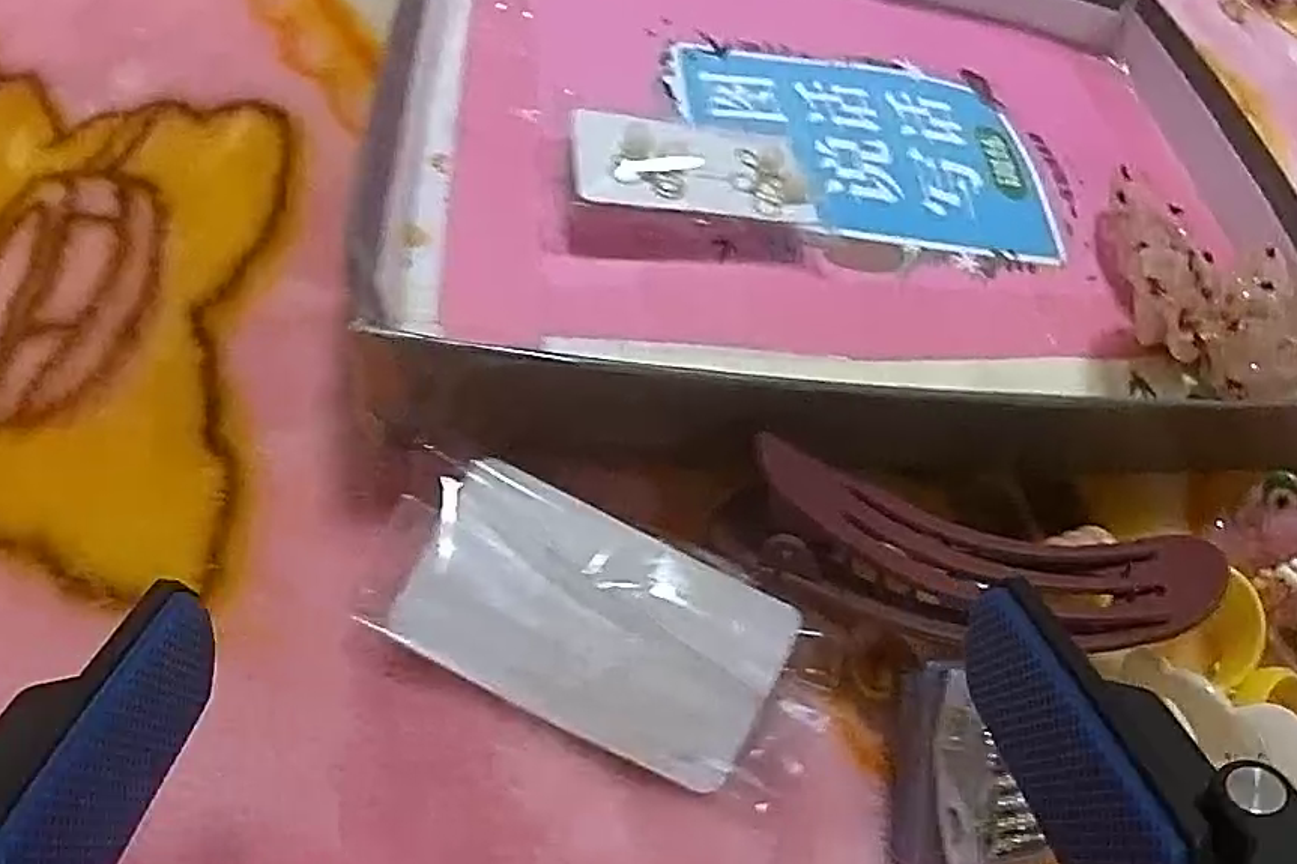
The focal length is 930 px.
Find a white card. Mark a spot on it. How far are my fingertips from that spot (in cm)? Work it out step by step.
Where the fingertips would meet: pixel (583, 582), depth ≈ 13.1 cm
White card: pixel (585, 654), depth ≈ 16.4 cm
Ahead = object depth - fingertip depth = 16.4 - 13.1 = 3.3 cm
Right of the fingertips ≈ 0.0 cm
Down from the fingertips ≈ 2.3 cm
Distance = sqrt(ahead^2 + right^2 + down^2) = sqrt(3.3^2 + 0.0^2 + 2.3^2) = 4.0 cm
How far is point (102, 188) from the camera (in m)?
0.232
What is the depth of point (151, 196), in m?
0.233
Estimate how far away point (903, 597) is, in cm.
17.2
